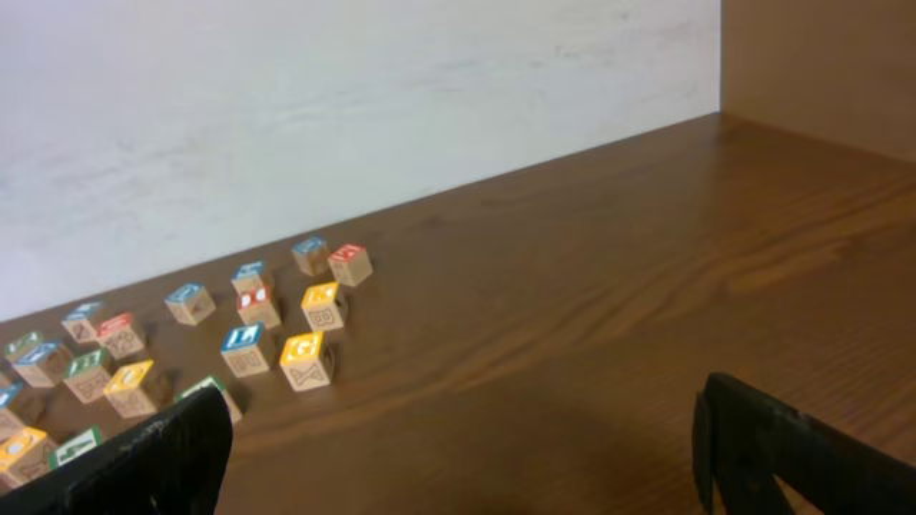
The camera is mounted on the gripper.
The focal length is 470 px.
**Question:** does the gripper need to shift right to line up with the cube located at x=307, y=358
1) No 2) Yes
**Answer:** 1

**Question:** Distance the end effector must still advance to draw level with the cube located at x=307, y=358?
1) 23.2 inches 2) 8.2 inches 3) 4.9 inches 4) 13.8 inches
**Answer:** 2

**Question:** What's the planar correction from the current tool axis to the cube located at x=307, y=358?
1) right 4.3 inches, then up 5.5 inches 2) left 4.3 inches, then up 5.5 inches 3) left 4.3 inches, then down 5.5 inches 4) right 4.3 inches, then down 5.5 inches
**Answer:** 3

